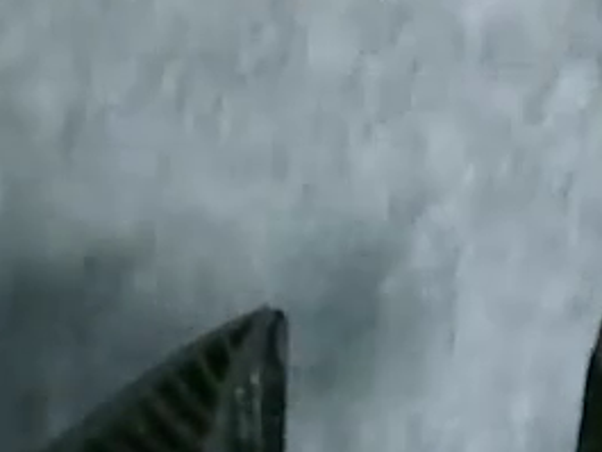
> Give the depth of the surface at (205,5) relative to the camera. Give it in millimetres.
183
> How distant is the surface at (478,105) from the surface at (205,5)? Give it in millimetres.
52
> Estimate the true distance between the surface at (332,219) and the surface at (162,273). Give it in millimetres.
29
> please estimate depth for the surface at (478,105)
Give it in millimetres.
179
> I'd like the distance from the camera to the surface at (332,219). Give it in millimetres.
171
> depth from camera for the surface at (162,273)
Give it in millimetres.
167
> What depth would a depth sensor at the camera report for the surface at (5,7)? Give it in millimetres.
181
